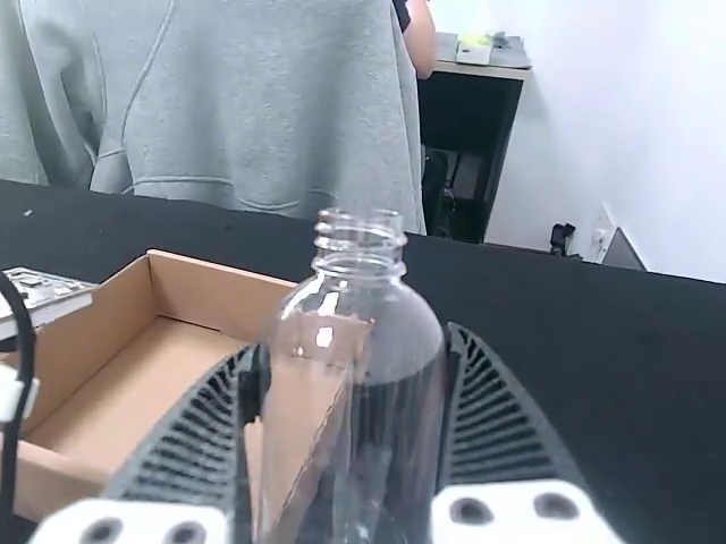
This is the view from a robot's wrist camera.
**Question:** depth from camera for the spot at pixel <667, 27>
**Answer:** approx. 82.3 cm

**Question:** depth from camera for the spot at pixel <225, 31>
**Answer:** approx. 43.7 cm

**Question:** depth from camera for the spot at pixel <124, 198>
**Answer:** approx. 50.8 cm

**Question:** depth from camera for the spot at pixel <296, 210>
**Answer:** approx. 51.3 cm

**Question:** depth from camera for the spot at pixel <490, 51>
**Answer:** approx. 91.5 cm

**Question:** depth from camera for the spot at pixel <65, 37>
**Answer:** approx. 47.0 cm

